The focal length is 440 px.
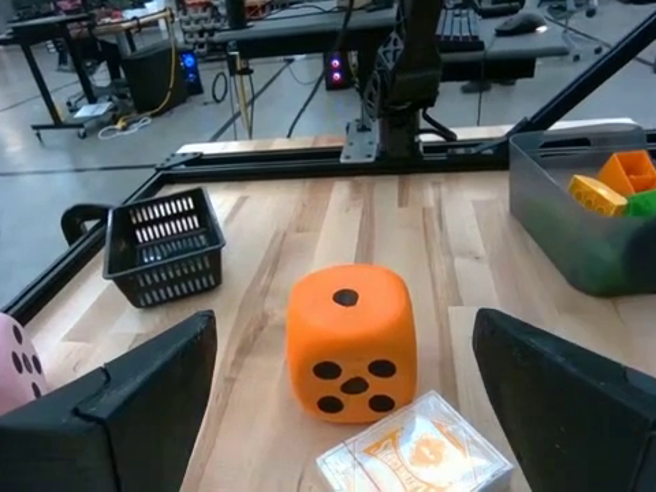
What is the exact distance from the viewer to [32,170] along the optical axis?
339.9 centimetres

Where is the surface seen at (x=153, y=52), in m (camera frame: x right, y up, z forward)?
(-1.710, 1.895, 4.253)

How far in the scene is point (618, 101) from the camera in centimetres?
307.2

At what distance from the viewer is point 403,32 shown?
19.99 inches

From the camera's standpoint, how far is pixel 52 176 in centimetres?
324.8

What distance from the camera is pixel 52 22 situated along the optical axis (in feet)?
11.602

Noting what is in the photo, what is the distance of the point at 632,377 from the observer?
0.072 meters

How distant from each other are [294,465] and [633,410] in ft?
0.826

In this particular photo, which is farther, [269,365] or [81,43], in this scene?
[81,43]

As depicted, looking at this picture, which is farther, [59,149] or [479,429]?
[59,149]

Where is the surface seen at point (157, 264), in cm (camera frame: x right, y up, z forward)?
(-15.5, -1.7, 39.6)

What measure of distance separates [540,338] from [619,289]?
345mm

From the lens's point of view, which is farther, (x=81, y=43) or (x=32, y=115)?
(x=32, y=115)

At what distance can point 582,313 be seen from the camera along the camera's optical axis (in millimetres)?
366

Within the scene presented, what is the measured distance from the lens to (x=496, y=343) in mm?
97

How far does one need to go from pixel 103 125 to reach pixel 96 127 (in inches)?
2.94

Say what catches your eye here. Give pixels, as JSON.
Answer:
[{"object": "black mesh basket", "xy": [166, 246]}]

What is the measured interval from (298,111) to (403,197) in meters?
3.382
